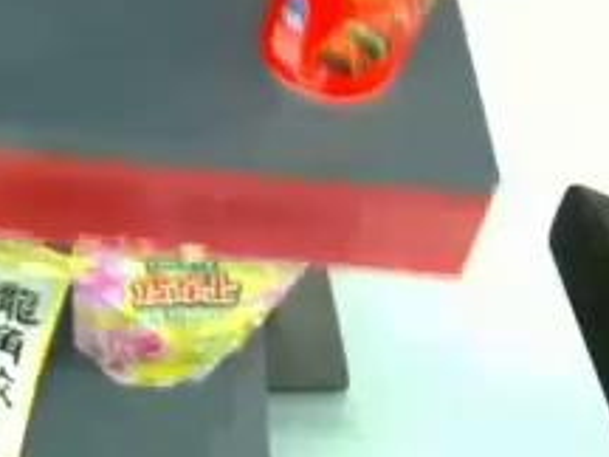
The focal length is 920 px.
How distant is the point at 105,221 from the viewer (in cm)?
38.2

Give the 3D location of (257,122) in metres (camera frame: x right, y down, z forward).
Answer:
(-0.022, -0.044, 0.402)

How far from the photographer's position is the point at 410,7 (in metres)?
0.376

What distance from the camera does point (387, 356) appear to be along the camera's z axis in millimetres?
1241

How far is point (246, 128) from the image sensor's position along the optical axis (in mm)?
399

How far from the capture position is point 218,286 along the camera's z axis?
2.235 ft

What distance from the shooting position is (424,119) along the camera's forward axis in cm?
42.6

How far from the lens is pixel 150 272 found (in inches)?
26.13

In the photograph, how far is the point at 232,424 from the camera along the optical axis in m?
0.776

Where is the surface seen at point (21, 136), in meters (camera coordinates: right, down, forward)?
(-0.115, -0.037, 0.365)

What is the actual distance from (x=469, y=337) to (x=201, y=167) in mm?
973

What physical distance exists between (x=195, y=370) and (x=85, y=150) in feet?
1.426

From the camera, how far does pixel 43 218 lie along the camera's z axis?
378 millimetres

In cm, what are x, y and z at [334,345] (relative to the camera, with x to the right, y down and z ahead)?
(3.1, 15.2, 122.3)
